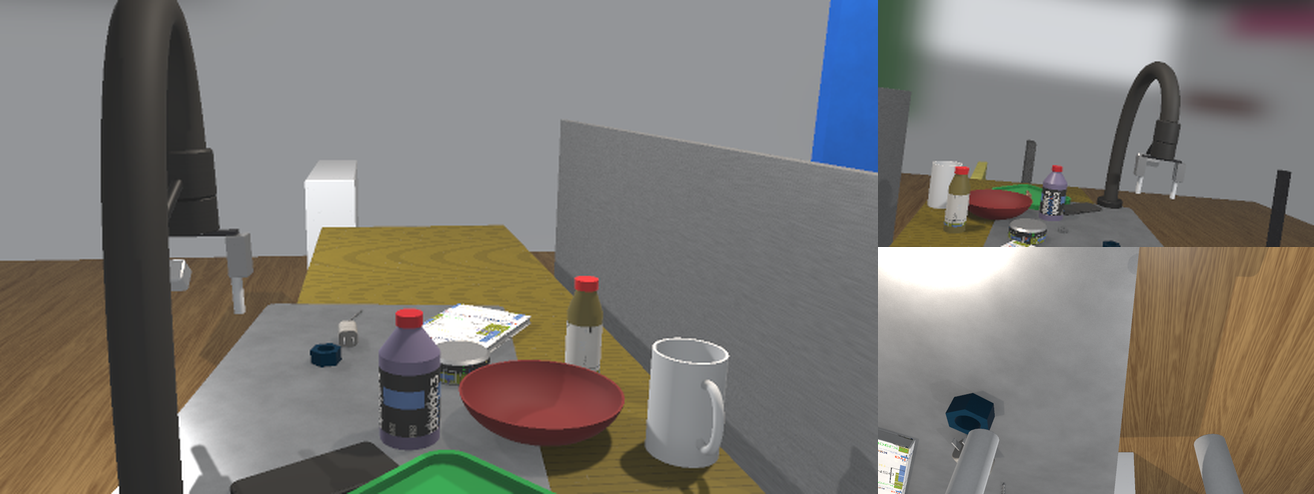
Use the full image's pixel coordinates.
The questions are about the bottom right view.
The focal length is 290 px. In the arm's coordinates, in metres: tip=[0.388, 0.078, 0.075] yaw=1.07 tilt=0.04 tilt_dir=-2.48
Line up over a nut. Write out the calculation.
Nut: pixel (971, 409)
Going straight down, the gripper lands at: (1104, 302)
Error right in the image ≈ -0.120 m
Error up in the image ≈ -0.106 m
Image right, in the arm's axes = (cos(yaw), sin(yaw)) = (cos(1.07), sin(1.07)) = (0.480, 0.877)
Image up, in the arm's axes = (-sin(yaw), cos(yaw)) = (-0.877, 0.480)
Move = error right × image right + error up × image up = -0.120 × (0.480, 0.877) + (-0.106) × (-0.877, 0.480) = (0.035, -0.156) m
Goal = tip + move = (0.388, 0.078) + (0.035, -0.156) = (0.423, -0.078) m
Length of the move = √(0.035² + (-0.156)²) = 0.160 m
Lined up to begin with (within 0.02 m)? 0.160 ≥ 0.02, so no
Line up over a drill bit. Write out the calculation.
Drill bit: pixel (1003, 488)
Going straight down, the gripper lands at: (1104, 302)
Error right in the image ≈ -0.138 m
Error up in the image ≈ -0.309 m
Image right, in the arm's axes = (cos(yaw), sin(yaw)) = (cos(1.07), sin(1.07)) = (0.480, 0.877)
Image up, in the arm's axes = (-sin(yaw), cos(yaw)) = (-0.877, 0.480)
Move = error right × image right + error up × image up = -0.138 × (0.480, 0.877) + (-0.309) × (-0.877, 0.480) = (0.205, -0.269) m
Goal = tip + move = (0.388, 0.078) + (0.205, -0.269) = (0.593, -0.191) m
Length of the move = √(0.205² + (-0.269)²) = 0.338 m
Lined up to begin with (within 0.02 m)? 0.338 ≥ 0.02, so no
